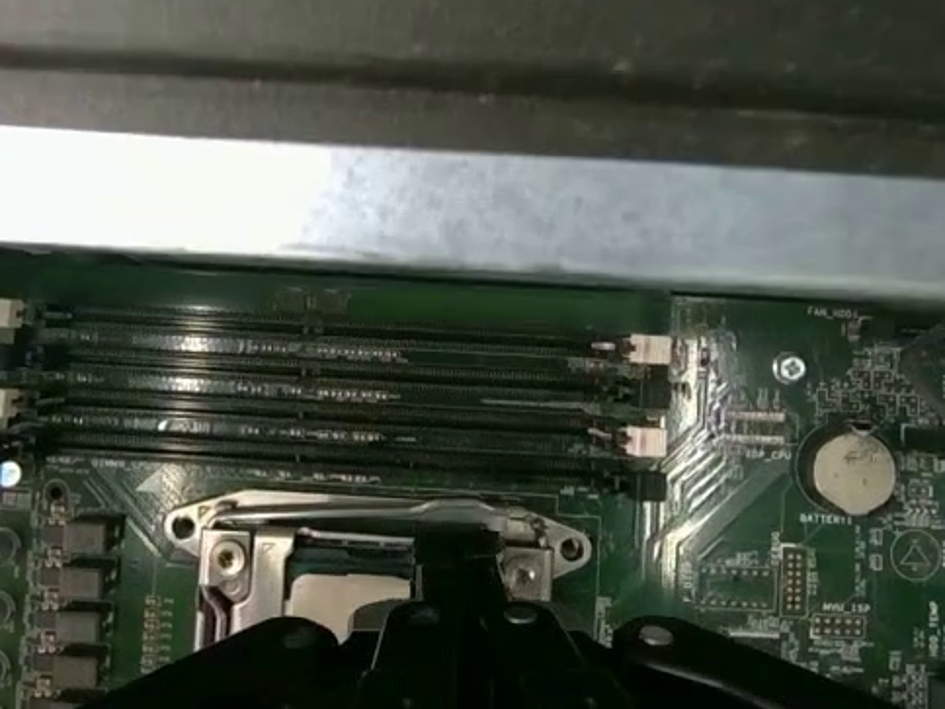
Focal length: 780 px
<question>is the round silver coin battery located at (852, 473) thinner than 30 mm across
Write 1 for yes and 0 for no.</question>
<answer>1</answer>
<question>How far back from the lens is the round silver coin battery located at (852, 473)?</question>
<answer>approximately 7.2 in</answer>
